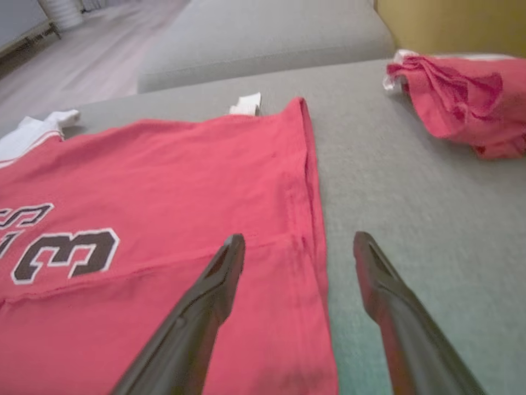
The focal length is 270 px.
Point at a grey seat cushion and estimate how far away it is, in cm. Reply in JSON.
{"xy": [231, 39], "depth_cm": 53.4}
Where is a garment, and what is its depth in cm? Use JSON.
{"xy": [87, 228], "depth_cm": 20.0}
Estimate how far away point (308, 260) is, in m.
0.157
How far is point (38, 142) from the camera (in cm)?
26.9
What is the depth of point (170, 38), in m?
0.590
